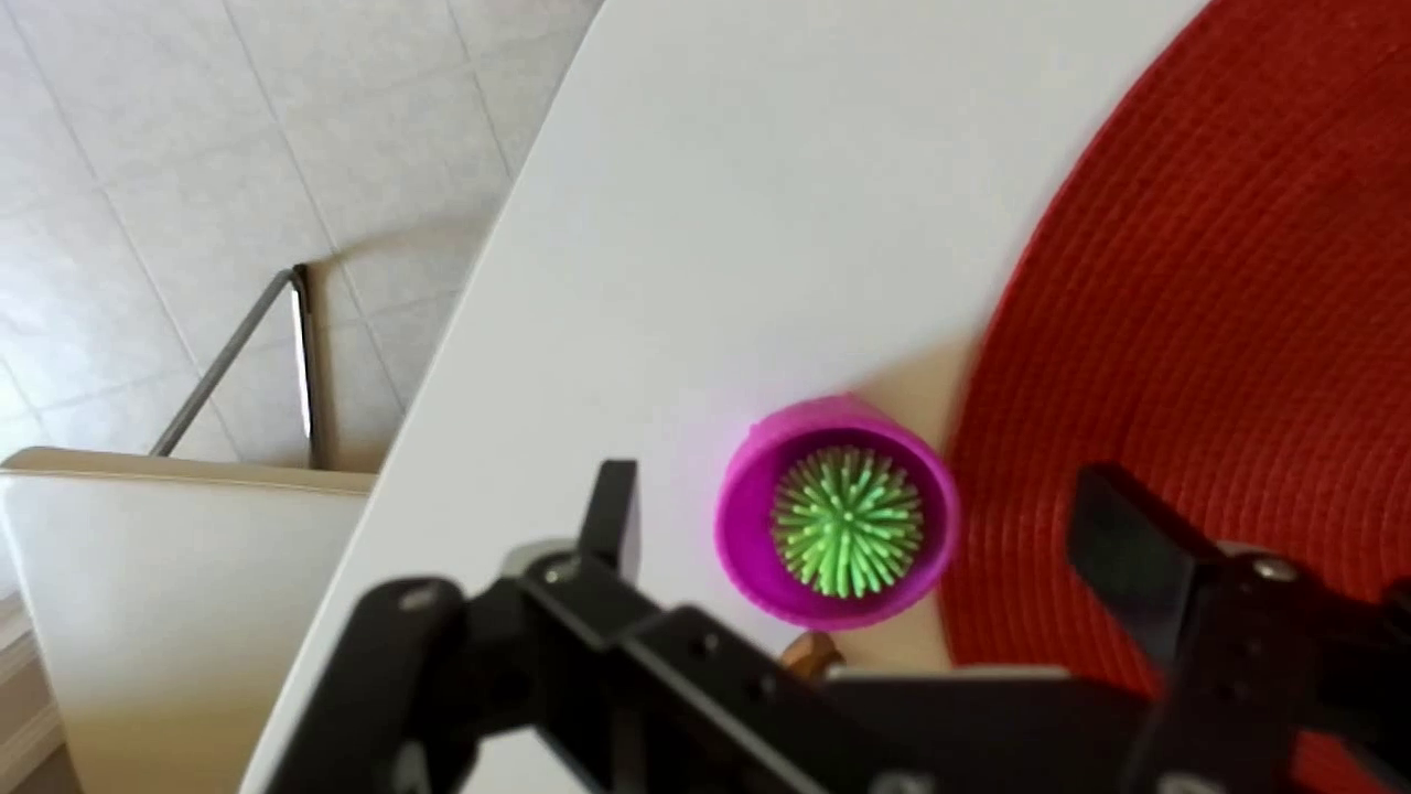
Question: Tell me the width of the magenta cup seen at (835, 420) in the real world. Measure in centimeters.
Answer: I'd say 5.9 cm.

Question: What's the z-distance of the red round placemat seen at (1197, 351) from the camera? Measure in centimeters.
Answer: Approximately 20.6 cm.

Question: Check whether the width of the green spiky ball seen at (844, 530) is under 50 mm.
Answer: Yes.

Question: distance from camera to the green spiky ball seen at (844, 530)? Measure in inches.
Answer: The camera is 7.6 in from the green spiky ball seen at (844, 530).

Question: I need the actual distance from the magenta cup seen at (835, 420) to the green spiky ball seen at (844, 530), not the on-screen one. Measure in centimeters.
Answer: Roughly 2.9 cm in a straight line.

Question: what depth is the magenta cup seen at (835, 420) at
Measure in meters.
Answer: Around 0.185 m.

